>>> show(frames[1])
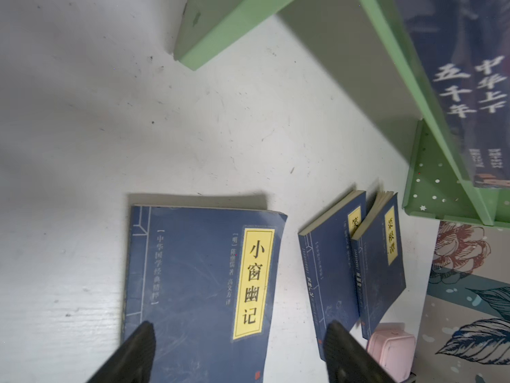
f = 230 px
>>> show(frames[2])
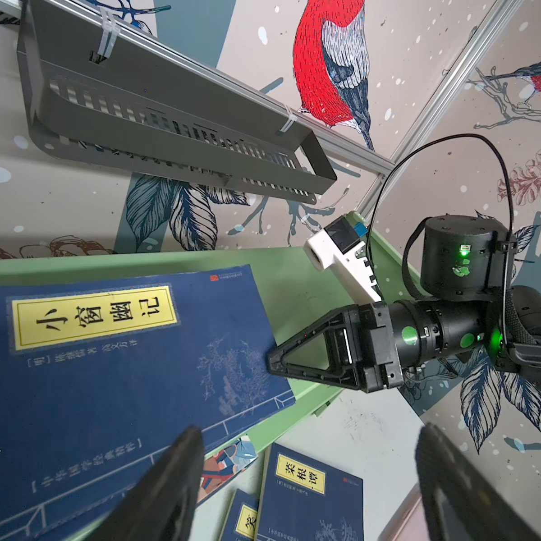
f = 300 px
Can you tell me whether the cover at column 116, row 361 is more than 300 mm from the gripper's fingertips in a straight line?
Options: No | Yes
No

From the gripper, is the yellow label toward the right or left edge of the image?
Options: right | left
left

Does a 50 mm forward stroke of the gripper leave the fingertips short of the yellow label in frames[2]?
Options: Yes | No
Yes

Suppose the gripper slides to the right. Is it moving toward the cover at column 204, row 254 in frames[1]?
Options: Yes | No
No

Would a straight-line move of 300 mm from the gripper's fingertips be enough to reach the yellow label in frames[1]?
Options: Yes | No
Yes

